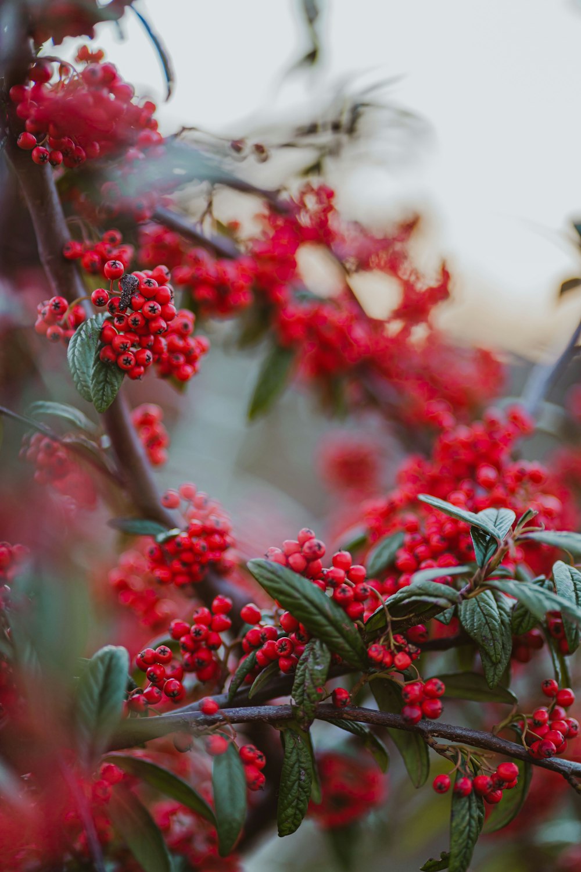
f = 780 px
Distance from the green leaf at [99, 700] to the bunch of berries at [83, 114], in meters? 0.231 m
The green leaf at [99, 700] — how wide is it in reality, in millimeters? 18 mm
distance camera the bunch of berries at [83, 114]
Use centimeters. 31.9 cm
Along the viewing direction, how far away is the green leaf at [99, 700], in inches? 11.2 in
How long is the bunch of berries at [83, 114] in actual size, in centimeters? 6.5 cm
